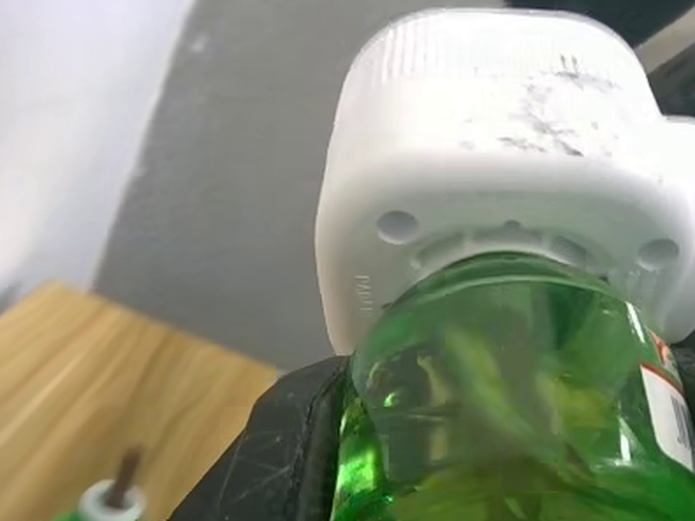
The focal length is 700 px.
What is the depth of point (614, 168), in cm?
8.5
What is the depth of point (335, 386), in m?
0.085
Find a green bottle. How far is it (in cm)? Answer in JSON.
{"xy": [521, 484], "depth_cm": 6.8}
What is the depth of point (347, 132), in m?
0.095
